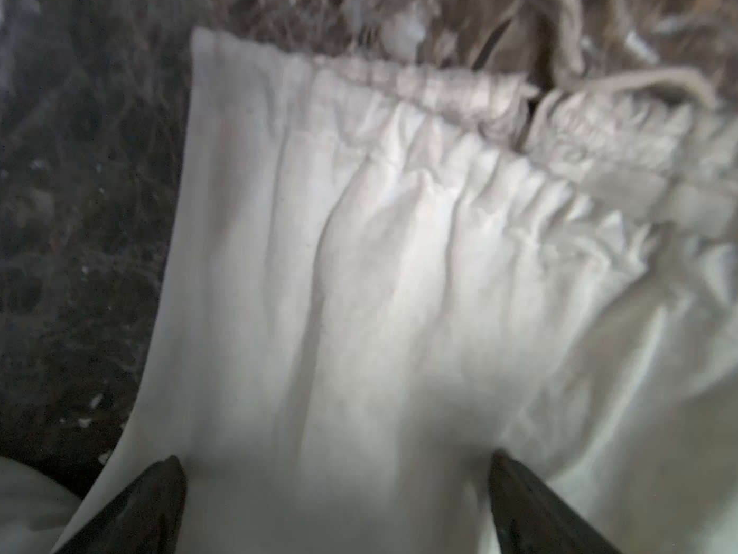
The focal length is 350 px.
| the point at <184, 545>/the point at <105, 508> closer to camera | the point at <105, 508> |
| distance camera to the point at <117, 506> | 3 in |
| range to the point at <330, 237> | 4 in |
| 3D distance between the point at <184, 545> and the point at <714, 276> | 6 in |
